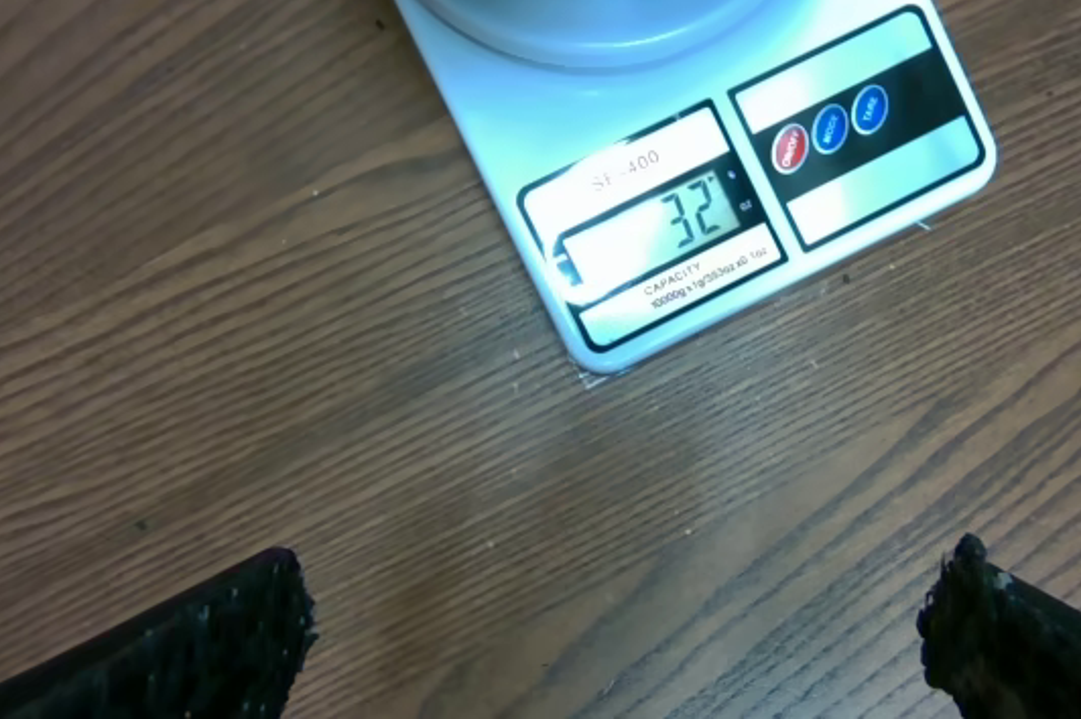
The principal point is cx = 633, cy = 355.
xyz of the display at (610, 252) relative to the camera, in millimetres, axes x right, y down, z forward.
-6, -31, 203
